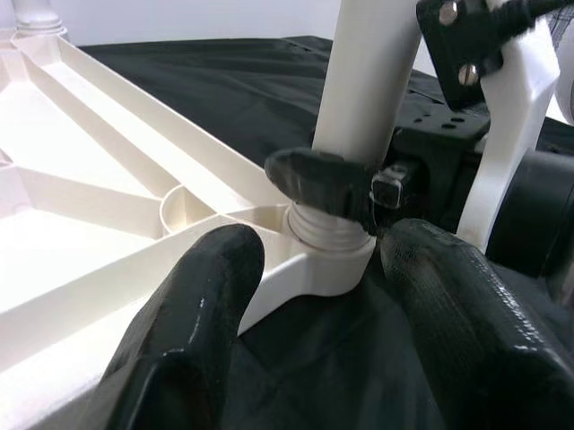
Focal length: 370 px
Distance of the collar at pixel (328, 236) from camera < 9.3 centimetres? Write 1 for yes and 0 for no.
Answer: 0
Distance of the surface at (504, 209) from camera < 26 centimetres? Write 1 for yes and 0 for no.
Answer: 1
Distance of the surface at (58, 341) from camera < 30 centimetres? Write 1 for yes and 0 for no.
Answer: 1
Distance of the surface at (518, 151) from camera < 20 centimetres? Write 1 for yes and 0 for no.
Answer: 1
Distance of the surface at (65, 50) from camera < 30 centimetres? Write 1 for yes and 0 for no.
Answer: 0
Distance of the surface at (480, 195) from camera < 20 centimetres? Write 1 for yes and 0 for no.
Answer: 1
